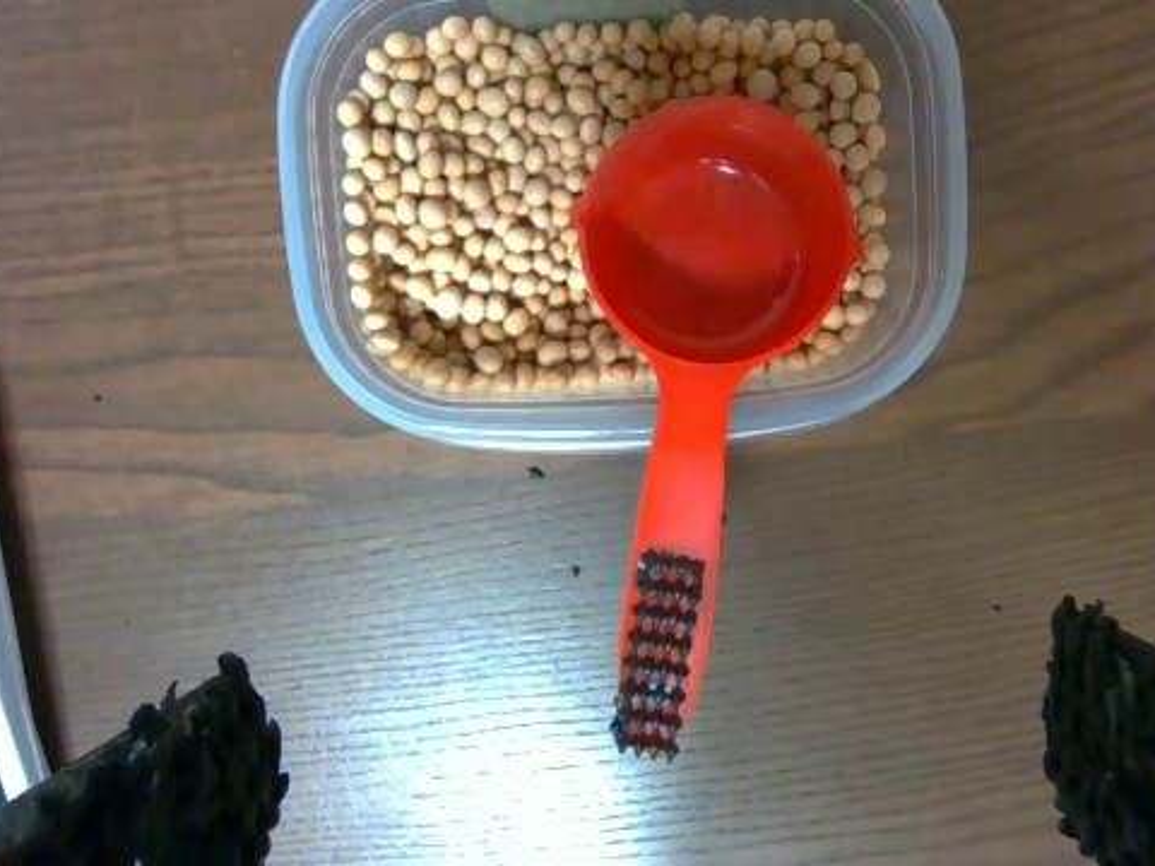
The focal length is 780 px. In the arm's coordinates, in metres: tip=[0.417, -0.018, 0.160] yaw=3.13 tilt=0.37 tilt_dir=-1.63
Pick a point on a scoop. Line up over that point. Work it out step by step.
Scoop: at (720, 244)
Going straight down, the gripper lands at: (624, 554)
Error right in the picture ~ 0.023 m
Error up in the picture ~ 0.075 m
Picture right, in the arm's axes = (cos(yaw), sin(yaw)) = (cos(3.13), sin(3.13)) = (-1.000, 0.012)
Picture up, in the arm's axes = (-sin(yaw), cos(yaw)) = (-0.012, -1.000)
Move = error right * picture right + error up * picture up = 0.023 * (-1.000, 0.012) + 0.075 * (-0.012, -1.000) = (-0.024, -0.075) m
New position = tip + move = (0.417, -0.018) + (-0.024, -0.075) = (0.393, -0.093) m
Length of the move = sqrt((-0.024)**2 + (-0.075)**2) = 0.079 m
Lined up to begin with (within 0.02 m)? 0.079 >= 0.02, so no
